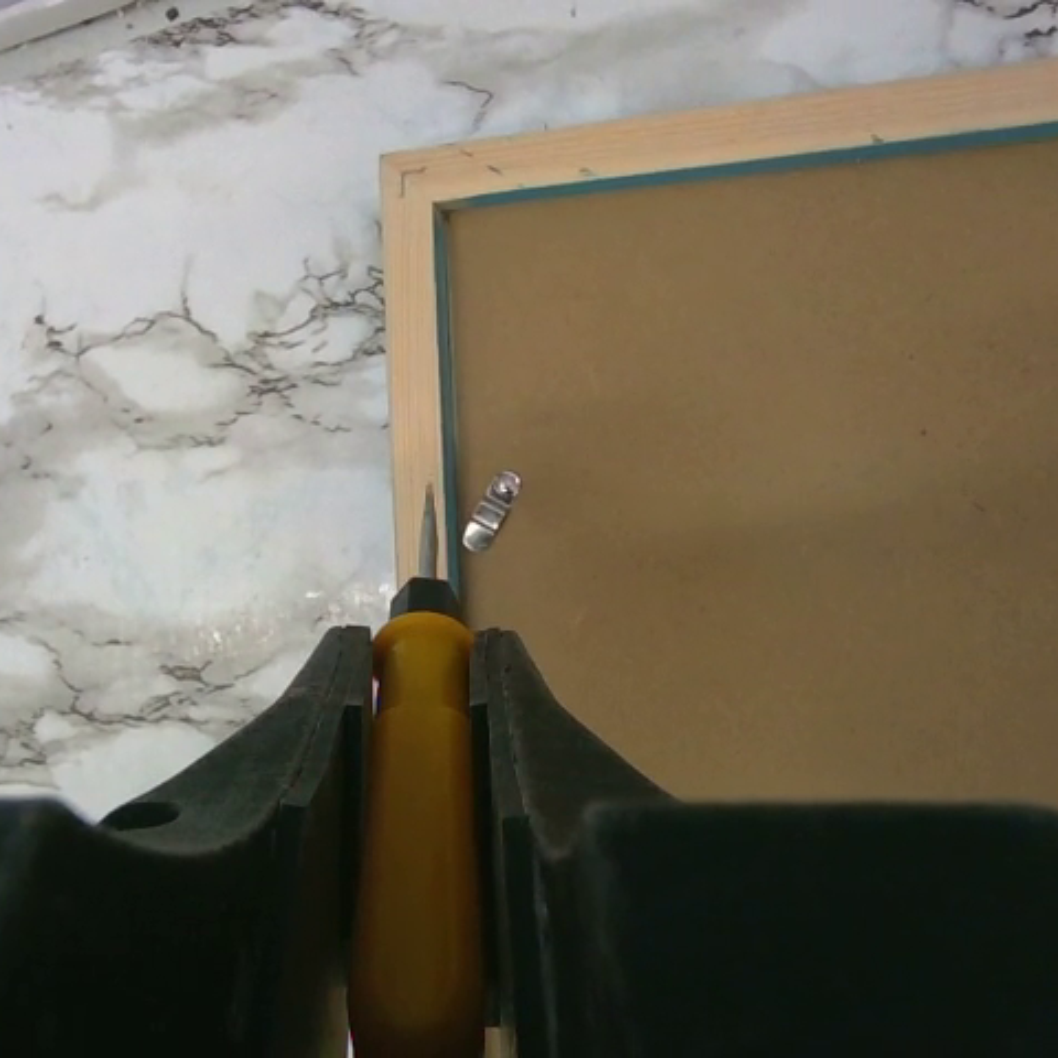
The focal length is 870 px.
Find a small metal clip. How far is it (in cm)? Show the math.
Location: (497, 501)
Endpoints: (472, 549), (510, 472)
Size in pixels = sqrt((510 - 472)**2 + (549 - 472)**2) = 86 px
Physical size ~ 2.3 cm
Depth = focal length * physical size / size in pixels = 870 * 2.3 / 86 = 23.3 cm
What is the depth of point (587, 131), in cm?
22.1
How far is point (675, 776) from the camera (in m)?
0.23
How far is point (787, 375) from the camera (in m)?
0.22
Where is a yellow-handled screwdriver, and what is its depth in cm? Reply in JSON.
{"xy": [413, 975], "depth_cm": 8.5}
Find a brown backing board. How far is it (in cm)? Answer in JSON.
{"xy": [825, 417], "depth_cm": 22.0}
